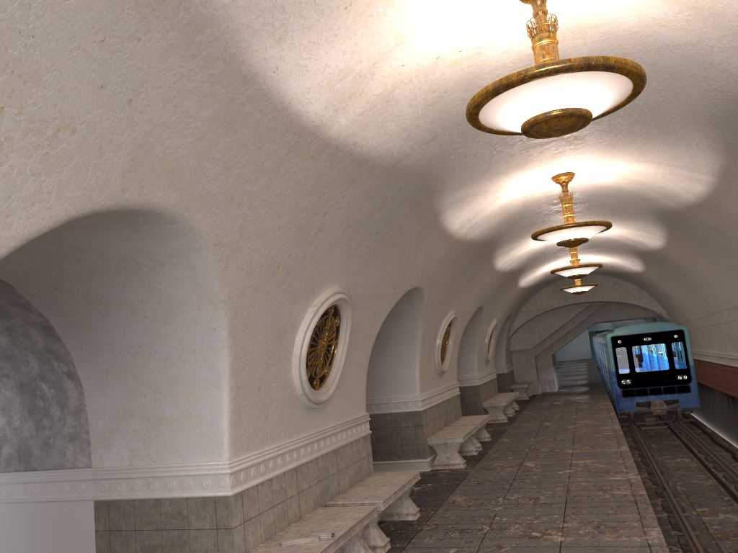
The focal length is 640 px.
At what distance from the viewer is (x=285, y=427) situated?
584 cm

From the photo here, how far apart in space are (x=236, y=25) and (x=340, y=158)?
1.87 meters

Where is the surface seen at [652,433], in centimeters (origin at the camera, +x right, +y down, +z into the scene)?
(846, 470, 1906)

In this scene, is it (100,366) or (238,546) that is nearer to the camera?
(238,546)

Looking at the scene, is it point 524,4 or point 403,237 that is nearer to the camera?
point 524,4

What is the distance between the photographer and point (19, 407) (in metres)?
5.55

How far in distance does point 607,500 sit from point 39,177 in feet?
22.6

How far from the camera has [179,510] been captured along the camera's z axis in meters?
4.99

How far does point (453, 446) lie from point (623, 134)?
5822 millimetres

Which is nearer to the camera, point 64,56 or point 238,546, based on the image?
point 64,56

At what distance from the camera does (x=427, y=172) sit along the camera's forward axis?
6.35 m

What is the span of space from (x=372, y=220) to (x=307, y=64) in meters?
2.71

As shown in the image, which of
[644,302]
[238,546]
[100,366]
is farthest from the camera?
[644,302]

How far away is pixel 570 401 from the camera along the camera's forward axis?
19.6 meters

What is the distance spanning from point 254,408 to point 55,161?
2.96 metres

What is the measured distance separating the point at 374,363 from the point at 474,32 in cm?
728

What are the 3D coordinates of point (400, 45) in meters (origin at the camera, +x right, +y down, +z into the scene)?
(0.20, -1.48, 4.08)

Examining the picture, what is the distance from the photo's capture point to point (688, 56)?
4.71 m

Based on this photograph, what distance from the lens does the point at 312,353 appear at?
20.8 feet

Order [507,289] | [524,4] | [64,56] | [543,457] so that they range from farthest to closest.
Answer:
[507,289], [543,457], [524,4], [64,56]

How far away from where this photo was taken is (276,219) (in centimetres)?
480

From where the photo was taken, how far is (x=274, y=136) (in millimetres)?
4097

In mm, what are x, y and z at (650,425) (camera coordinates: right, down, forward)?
(9140, 4833, 20756)
